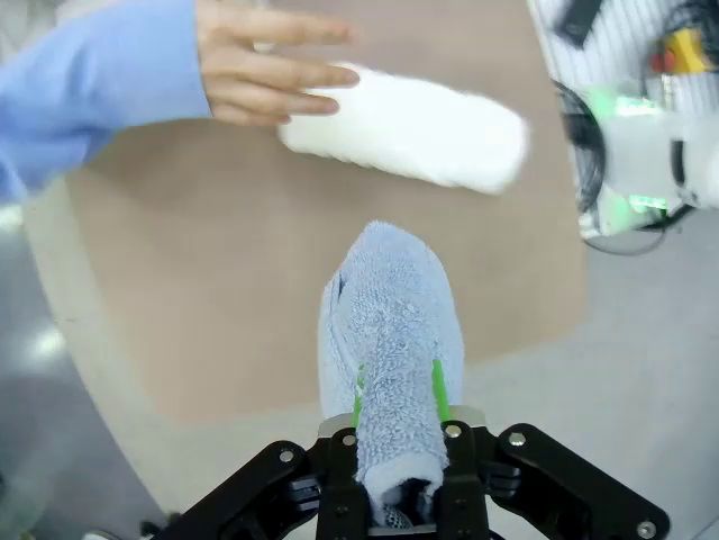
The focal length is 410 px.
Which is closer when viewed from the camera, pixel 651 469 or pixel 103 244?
pixel 103 244

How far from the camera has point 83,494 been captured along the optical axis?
1758mm

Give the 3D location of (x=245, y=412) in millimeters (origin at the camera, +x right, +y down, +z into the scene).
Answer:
(-149, 180, 500)

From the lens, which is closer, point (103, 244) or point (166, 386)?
point (103, 244)

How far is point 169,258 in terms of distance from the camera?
0.441 metres

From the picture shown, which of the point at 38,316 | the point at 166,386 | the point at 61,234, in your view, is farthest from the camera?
the point at 38,316

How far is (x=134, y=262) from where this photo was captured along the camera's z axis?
1.450 ft

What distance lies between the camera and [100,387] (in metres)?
1.502

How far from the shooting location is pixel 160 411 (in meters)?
0.502

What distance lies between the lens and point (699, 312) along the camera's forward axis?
1.354 m

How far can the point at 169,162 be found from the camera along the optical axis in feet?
1.348

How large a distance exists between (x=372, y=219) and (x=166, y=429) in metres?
1.587

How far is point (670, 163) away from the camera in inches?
14.75

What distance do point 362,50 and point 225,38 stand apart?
204 mm

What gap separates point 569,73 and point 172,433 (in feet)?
6.045

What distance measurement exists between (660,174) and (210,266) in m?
0.567

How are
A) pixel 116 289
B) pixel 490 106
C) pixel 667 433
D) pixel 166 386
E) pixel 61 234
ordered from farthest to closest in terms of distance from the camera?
pixel 667 433 → pixel 61 234 → pixel 166 386 → pixel 116 289 → pixel 490 106

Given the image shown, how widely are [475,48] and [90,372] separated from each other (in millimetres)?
1840

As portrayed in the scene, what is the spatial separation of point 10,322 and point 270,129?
1946mm

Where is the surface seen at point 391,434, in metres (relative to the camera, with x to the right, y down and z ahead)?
(0.009, 0.041, 0.099)

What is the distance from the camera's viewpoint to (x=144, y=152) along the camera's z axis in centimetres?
40.6

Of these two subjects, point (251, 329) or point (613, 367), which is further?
point (613, 367)

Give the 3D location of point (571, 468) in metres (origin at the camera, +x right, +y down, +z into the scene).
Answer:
(0.054, 0.049, 0.085)
